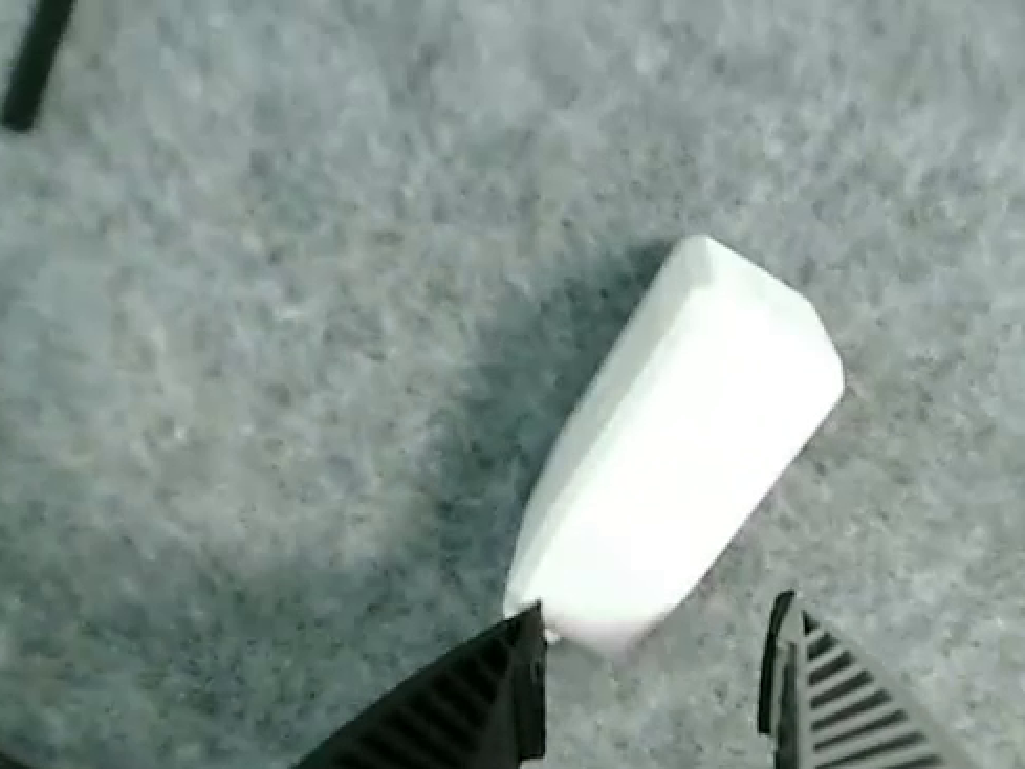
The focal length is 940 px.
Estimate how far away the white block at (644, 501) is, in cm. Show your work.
Actual size ≈ 5.6 cm
Edges: (560, 638), (780, 284)
Apparent size = √((780 − 560)² + (638 − 284)²) = 417 px
Distance from the camera = focal length × actual size / apparent size = 940 × 5.6 / 417 = 12.6 cm
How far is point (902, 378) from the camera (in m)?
0.131
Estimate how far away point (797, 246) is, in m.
0.125
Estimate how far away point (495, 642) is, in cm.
11.9
